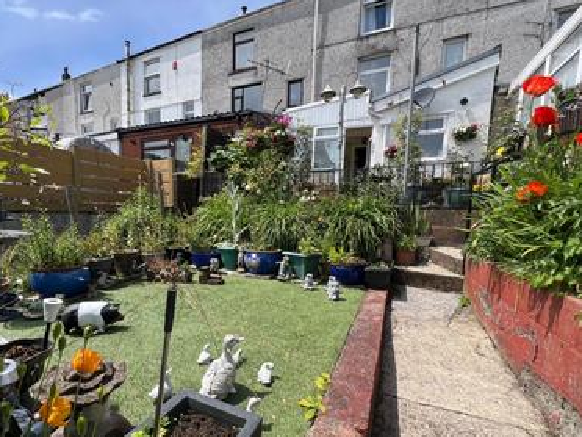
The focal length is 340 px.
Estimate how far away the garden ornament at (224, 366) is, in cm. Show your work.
Opposite edges: (229, 333), (215, 399)
Real size ≈ 35.5 cm
Apparent size = sqrt((229 - 215)^2 + (399 - 333)^2) = 67 px
Distance from the camera = focal length * real size / apparent size = 340 * 35.5 / 67 = 180.1 cm
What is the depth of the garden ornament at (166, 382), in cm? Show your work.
Opposite edges: (171, 369), (148, 397)
Real size ≈ 17.0 cm
Apparent size = sqrt((171 - 148)^2 + (397 - 369)^2) = 36 px
Distance from the camera = focal length * real size / apparent size = 340 * 17.0 / 36 = 160.6 cm
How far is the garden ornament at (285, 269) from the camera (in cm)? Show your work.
Opposite edges: (287, 255), (283, 280)
Real size ≈ 36.4 cm
Apparent size = sqrt((287 - 283)^2 + (280 - 255)^2) = 25 px
Distance from the camera = focal length * real size / apparent size = 340 * 36.4 / 25 = 495.0 cm
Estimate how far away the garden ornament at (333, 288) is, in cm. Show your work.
Opposite edges: (333, 275), (333, 301)
Real size ≈ 29.0 cm
Apparent size = 301 - 275 = 26 px
Distance from the camera = focal length * real size / apparent size = 340 * 29.0 / 26 = 379.2 cm
